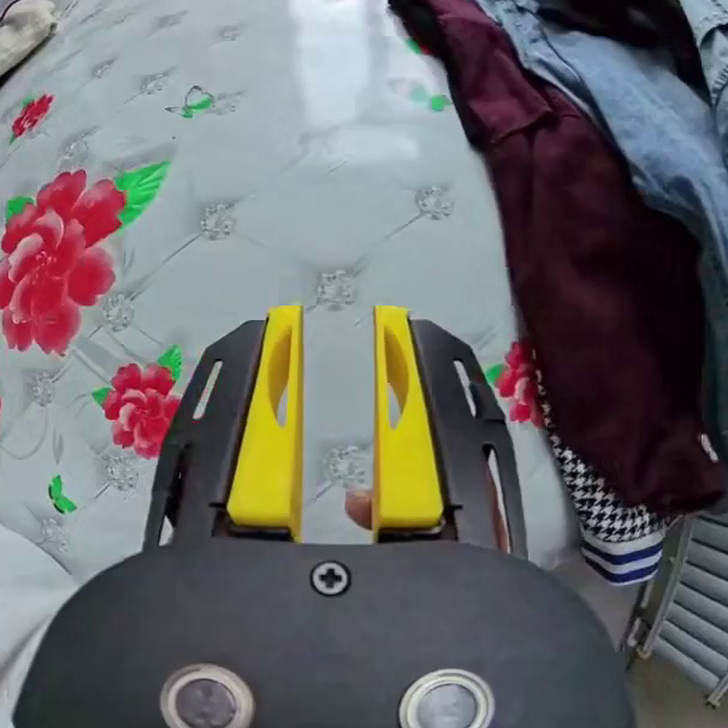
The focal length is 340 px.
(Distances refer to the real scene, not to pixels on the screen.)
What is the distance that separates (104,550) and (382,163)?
451mm

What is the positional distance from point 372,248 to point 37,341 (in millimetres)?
341

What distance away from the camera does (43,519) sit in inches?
8.98

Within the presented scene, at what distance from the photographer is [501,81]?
268mm

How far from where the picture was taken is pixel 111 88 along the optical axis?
0.246 m

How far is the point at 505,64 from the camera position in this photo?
0.871 feet

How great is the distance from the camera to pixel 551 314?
25.5 cm

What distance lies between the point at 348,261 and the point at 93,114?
0.374 m

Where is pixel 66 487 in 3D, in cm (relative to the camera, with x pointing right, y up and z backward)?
(-27.7, -13.2, -23.3)

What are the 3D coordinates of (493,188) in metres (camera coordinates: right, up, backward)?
(0.128, 0.160, -0.281)

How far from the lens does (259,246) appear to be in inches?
10.09

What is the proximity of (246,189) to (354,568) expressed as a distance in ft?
0.969

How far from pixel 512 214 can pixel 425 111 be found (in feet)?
0.454

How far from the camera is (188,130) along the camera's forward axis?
0.831ft

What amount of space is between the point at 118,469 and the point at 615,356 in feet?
1.414

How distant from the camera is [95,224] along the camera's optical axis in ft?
0.793

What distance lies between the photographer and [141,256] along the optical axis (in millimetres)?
246

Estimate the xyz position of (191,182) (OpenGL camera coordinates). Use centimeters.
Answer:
(-15.6, 16.5, -25.2)
